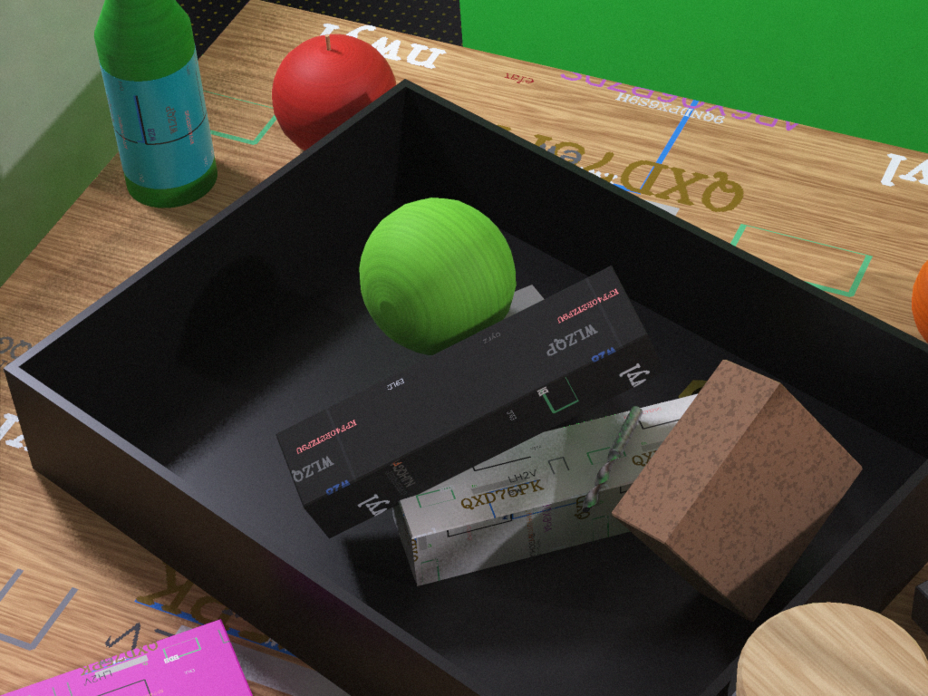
the spot at pixel (923, 327) z distance from camera	114.6 centimeters
the box at (738, 488) camera distance	100.1 centimeters
range the box at (738, 488) to the spot at pixel (201, 600)	27.5 centimeters
Euclidean the spot at pixel (923, 327)–the spot at pixel (724, 528)	21.0 centimeters
the spot at pixel (200, 626) / the spot at pixel (224, 235) distance	24.4 centimeters
the spot at pixel (224, 235) distance from lens	117.9 centimeters
farther item, the spot at pixel (16, 340) vs the spot at pixel (200, 626)	the spot at pixel (16, 340)
